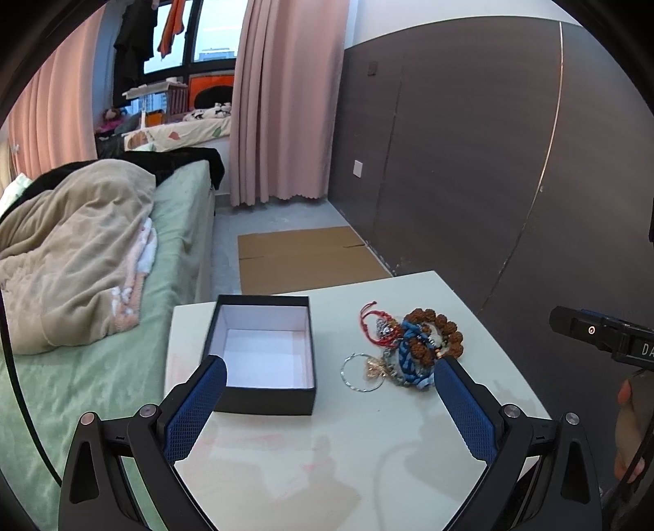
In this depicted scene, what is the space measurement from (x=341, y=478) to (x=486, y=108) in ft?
2.966

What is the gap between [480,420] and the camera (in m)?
0.062

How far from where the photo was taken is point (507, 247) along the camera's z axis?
572 millimetres

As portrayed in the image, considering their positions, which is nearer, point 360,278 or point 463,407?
point 463,407

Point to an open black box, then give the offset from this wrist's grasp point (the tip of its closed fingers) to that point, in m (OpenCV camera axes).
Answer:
(262, 402), offset (-0.059, 0.070, 0.069)

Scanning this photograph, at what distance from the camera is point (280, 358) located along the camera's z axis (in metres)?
0.273

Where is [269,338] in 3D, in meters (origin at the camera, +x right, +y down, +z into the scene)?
(-0.071, 0.065, 0.292)

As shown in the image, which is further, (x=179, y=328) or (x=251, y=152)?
(x=251, y=152)

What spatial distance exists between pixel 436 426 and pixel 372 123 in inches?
52.16

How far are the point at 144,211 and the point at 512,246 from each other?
959 millimetres

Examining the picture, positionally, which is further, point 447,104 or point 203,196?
point 203,196

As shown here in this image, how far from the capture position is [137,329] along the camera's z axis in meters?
0.273

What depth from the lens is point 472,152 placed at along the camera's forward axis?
2.016 feet

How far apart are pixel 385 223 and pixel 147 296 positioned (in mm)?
1058

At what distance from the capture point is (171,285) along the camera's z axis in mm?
371

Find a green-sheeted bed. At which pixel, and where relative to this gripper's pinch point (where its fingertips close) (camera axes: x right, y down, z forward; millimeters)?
[180,229], offset (-351, -165, 381)

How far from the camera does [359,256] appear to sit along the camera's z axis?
4.175 feet

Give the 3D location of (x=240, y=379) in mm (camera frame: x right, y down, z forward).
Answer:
(-94, 102, 245)

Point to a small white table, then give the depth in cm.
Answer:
[368, 449], 20.1 cm

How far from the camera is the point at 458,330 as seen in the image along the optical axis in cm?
32.9
